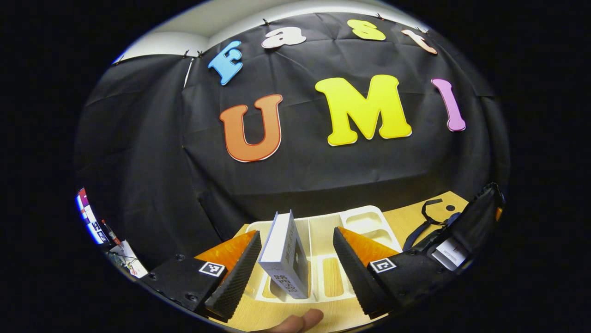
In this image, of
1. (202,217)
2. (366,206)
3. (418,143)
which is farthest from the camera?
(202,217)

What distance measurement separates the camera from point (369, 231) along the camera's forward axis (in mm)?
258

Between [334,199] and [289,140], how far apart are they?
0.312 metres

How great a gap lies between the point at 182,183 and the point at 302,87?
74.1cm

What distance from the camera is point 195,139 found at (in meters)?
0.575

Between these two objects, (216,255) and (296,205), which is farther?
(296,205)

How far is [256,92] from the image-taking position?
52.2 cm

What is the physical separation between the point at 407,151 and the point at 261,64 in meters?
0.750

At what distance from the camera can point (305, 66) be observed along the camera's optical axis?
455mm

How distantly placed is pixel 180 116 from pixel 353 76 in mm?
842

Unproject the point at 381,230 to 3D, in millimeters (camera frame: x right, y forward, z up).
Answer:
(187, 252, -151)

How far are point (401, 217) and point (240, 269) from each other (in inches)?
24.67

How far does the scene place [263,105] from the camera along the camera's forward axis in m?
0.527

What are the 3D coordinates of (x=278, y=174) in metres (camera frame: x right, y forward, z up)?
(-0.066, 0.573, -0.024)

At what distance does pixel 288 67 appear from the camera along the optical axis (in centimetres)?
47.3

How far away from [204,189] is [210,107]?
46.3 cm

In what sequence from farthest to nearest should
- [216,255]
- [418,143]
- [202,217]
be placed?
1. [202,217]
2. [418,143]
3. [216,255]

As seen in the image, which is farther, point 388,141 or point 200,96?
point 200,96

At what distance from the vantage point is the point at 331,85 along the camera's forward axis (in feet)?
1.486

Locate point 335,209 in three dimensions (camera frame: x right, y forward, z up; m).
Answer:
(0.167, 0.562, -0.188)

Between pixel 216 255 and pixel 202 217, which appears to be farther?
pixel 202 217

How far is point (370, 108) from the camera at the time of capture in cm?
44.1

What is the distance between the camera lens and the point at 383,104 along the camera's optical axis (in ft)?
1.381
